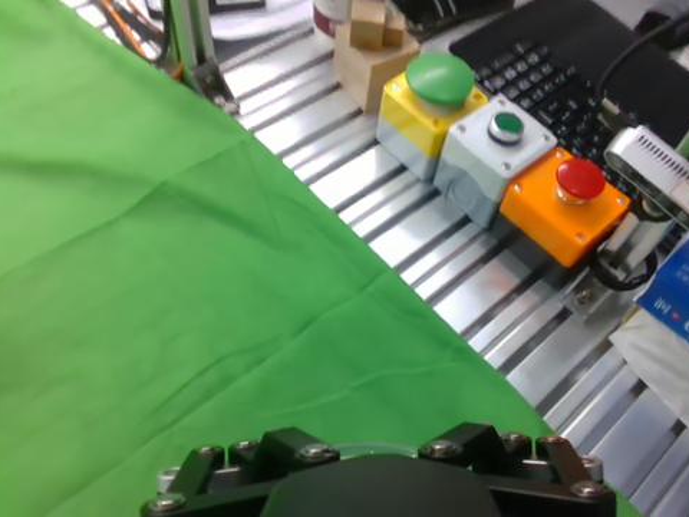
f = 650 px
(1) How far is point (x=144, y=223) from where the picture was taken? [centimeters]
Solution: 54.6
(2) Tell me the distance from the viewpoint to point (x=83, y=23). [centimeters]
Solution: 66.5
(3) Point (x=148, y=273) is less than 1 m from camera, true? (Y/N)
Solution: Y.
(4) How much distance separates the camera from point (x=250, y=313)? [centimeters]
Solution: 50.8
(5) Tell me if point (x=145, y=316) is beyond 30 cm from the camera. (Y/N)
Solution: Y.
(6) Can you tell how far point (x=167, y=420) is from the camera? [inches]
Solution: 18.1
